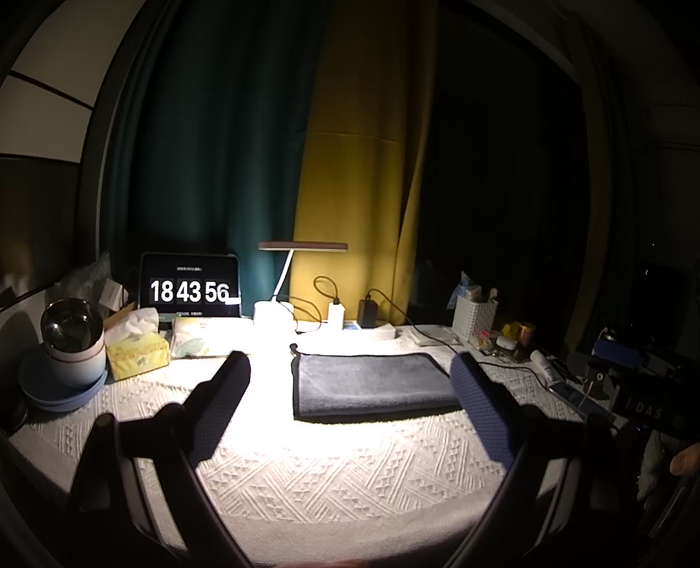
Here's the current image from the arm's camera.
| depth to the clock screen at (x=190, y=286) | 543 mm |
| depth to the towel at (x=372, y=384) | 459 mm |
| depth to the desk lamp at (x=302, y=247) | 438 mm |
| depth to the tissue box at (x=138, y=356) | 335 mm |
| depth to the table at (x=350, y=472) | 271 mm |
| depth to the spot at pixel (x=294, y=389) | 396 mm |
